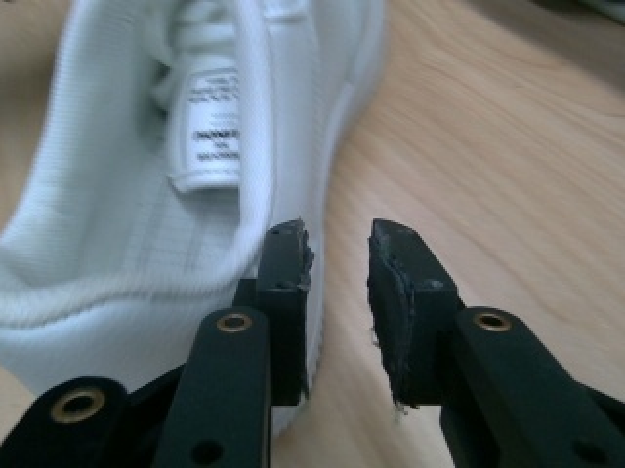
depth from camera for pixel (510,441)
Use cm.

5.2

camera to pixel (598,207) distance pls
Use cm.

16.8

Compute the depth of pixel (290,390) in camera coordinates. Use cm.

8.0

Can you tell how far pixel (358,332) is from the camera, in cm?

15.8

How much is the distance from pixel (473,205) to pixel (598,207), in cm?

4.6

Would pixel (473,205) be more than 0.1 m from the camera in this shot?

Yep

